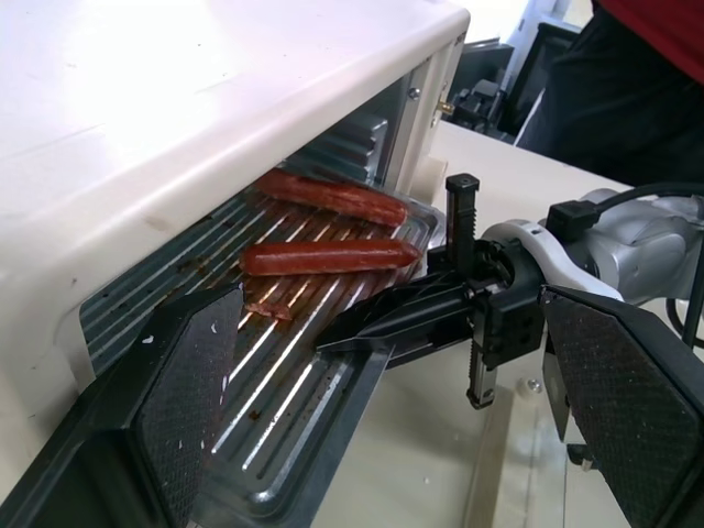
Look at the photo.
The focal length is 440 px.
### does the tray seen at (288, 331) sit closer to the lens than pixel (45, 223) does
no

### Roughly how far is the tray seen at (288, 331) from pixel (135, 176) in the actual scene (inches)?
around 5.1 inches

### Check: pixel (559, 282) nearer than 4 inches to camera?
no

### What's the distance to pixel (451, 44) from the camera position (inches)?
around 10.0 inches

### In terms of depth, which comes first from the camera: pixel (12, 271) or pixel (268, 90)?
pixel (12, 271)

### Give me the depth of pixel (46, 352). I need it in inches.
around 2.7 inches

### In this picture, how far from the camera is pixel (135, 176) (inches)?
around 3.3 inches

### Compute the norm of the vector from pixel (45, 223) to pixel (46, 352). I need it in inches.
around 0.8 inches

